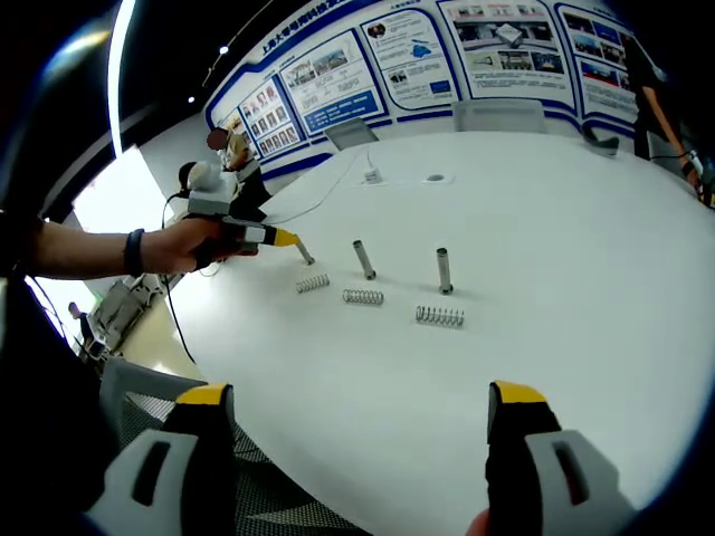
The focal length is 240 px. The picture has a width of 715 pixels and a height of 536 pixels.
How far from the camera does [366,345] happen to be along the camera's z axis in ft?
0.803

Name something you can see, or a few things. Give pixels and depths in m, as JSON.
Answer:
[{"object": "wall posters", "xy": [334, 78], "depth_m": 1.807}]

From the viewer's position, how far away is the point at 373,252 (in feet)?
1.197

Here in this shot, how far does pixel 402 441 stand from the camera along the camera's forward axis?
6.24 inches

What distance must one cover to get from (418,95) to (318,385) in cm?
232.7

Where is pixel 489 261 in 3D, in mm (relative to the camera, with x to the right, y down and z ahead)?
(164, -19, 270)

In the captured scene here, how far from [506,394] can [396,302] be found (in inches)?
7.77

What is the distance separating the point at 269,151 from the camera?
305.0 cm

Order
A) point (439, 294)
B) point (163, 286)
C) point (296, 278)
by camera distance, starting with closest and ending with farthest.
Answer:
point (439, 294) → point (296, 278) → point (163, 286)

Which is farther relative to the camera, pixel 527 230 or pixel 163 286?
pixel 163 286

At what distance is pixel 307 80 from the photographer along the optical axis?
1.920 m

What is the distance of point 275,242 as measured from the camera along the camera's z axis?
33.0cm

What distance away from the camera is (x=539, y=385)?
0.145 metres

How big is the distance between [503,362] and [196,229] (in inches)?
14.75

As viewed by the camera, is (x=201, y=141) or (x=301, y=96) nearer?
(x=301, y=96)

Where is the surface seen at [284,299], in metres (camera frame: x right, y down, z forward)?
(-0.122, 0.037, 0.353)

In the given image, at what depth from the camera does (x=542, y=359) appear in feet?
0.524

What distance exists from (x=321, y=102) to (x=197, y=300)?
2.610 m
